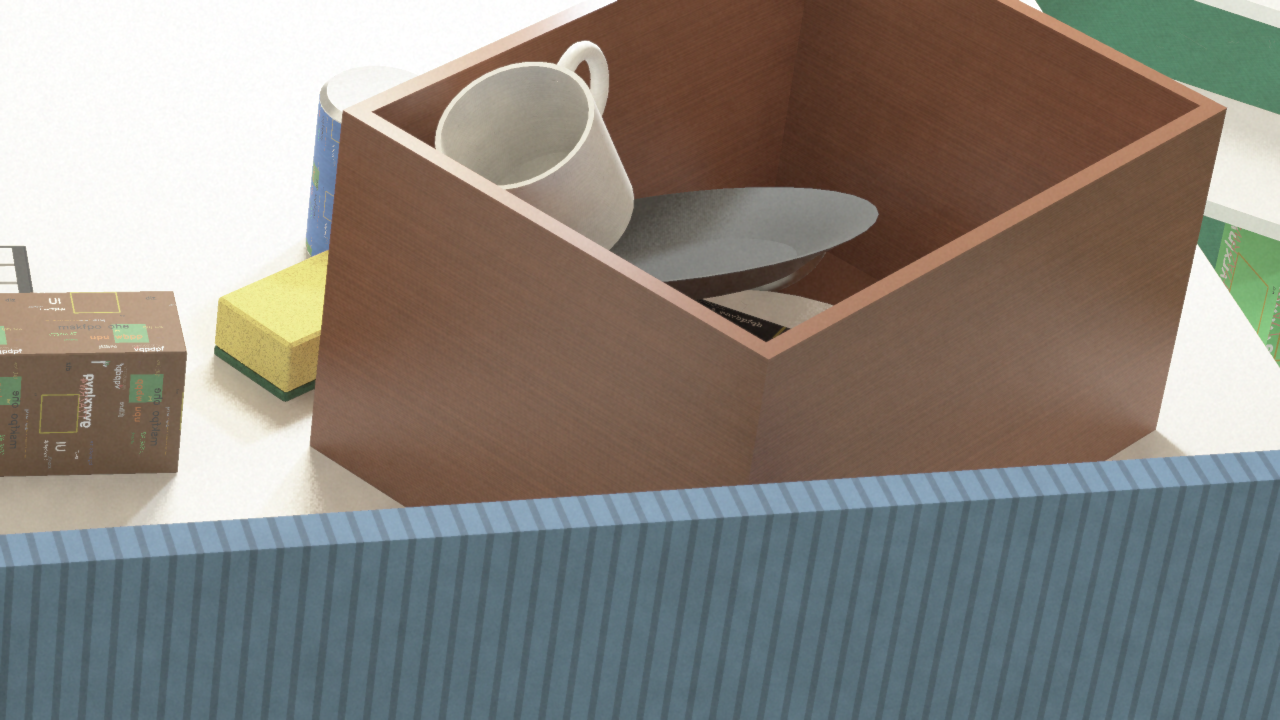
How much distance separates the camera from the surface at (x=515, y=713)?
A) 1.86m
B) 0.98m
A
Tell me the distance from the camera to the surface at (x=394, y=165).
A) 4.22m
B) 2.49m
B
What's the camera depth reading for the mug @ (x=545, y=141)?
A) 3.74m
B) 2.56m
B
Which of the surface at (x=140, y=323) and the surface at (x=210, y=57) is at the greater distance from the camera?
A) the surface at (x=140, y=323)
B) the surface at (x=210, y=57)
B
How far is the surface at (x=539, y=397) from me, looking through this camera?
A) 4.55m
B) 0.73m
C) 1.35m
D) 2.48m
D
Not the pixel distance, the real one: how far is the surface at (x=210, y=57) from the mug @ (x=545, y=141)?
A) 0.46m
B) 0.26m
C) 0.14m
A
